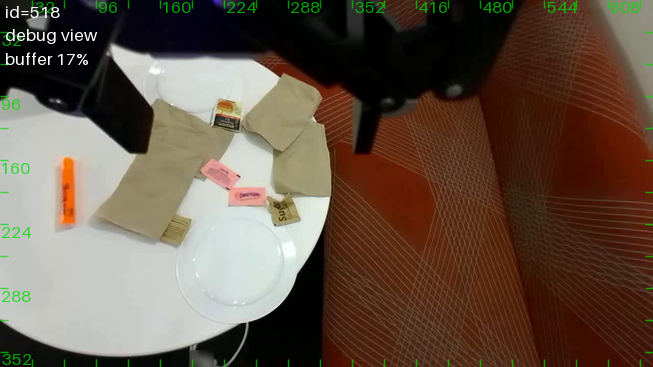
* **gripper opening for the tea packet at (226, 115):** 5.1 centimeters
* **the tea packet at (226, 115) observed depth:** 70.0 centimeters
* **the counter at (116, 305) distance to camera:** 53.5 centimeters
